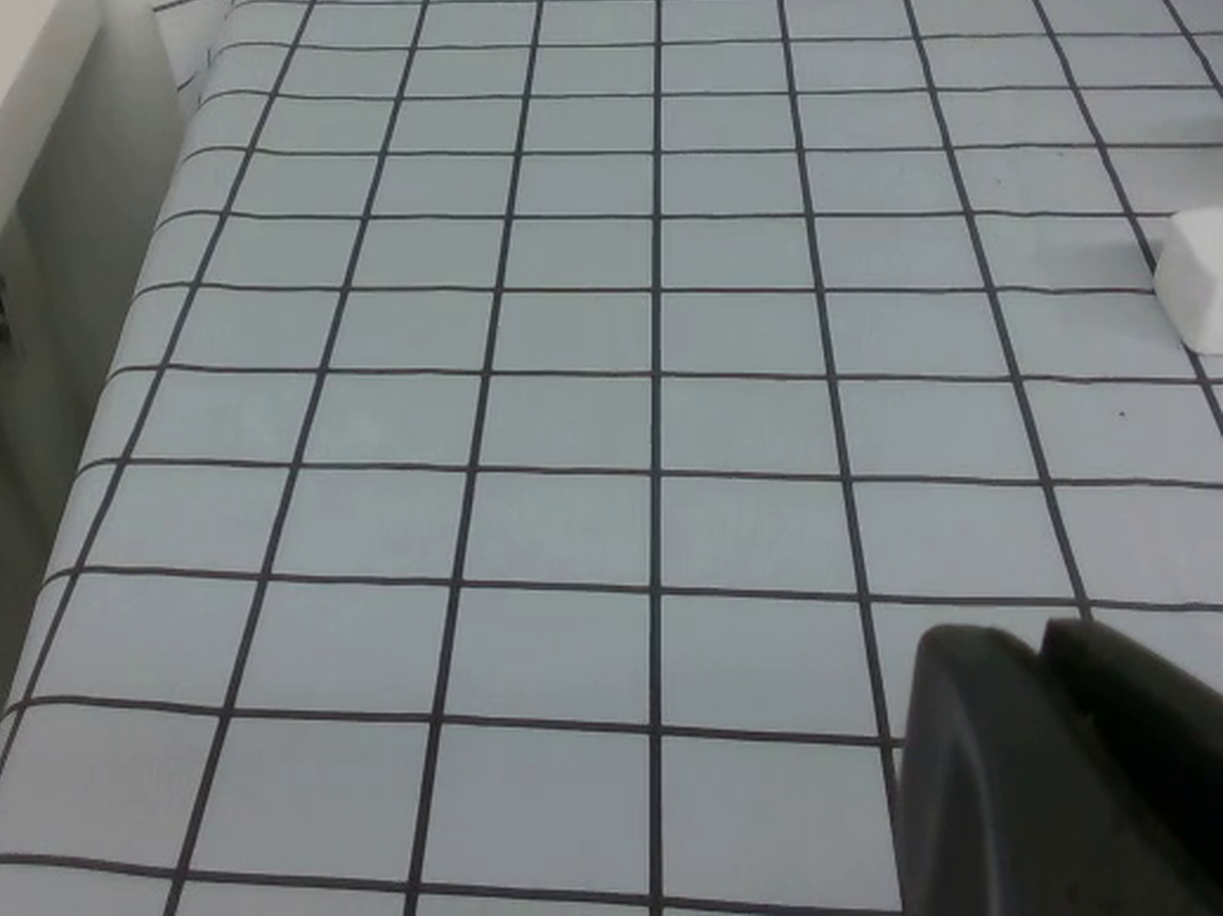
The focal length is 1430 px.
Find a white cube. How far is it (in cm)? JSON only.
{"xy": [1188, 277], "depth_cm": 38.0}
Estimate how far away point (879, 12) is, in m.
0.542
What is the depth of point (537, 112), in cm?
50.4
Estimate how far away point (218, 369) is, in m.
0.404
